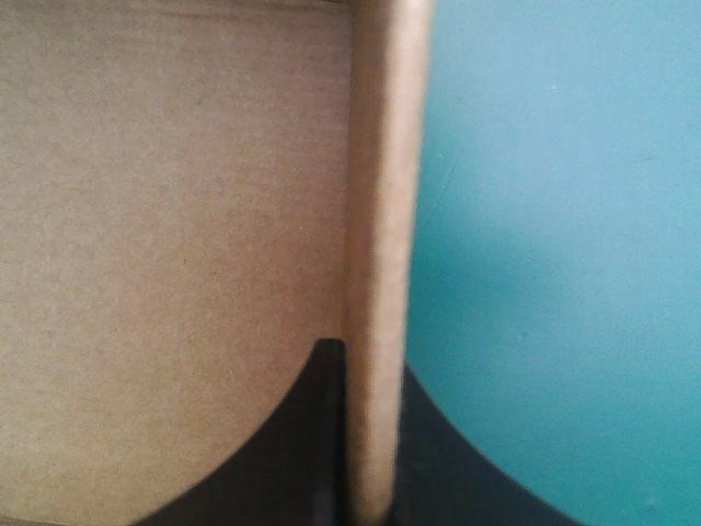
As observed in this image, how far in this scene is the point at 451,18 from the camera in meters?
0.142

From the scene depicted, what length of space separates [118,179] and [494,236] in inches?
4.16

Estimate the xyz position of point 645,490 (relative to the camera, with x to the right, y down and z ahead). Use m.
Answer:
(0.089, 0.076, 0.163)

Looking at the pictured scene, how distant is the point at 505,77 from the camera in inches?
5.67

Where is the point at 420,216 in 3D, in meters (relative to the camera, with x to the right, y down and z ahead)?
(0.020, -0.006, 0.153)

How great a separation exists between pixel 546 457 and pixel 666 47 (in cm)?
11.9

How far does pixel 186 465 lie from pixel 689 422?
149 millimetres

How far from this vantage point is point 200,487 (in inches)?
2.61

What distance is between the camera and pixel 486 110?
14.6 cm

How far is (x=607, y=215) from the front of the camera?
0.149 m

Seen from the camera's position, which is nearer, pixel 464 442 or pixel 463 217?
pixel 464 442

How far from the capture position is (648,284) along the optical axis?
152 mm

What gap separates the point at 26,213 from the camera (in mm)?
155

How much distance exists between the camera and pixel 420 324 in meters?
0.159

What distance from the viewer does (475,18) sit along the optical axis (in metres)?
0.142

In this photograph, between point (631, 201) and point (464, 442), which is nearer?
point (464, 442)

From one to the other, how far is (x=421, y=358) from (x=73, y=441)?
0.110 m

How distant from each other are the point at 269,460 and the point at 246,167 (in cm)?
9.0

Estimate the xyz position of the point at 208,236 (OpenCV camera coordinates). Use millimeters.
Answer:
(-39, 0, 152)

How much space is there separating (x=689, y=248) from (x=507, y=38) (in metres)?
0.075
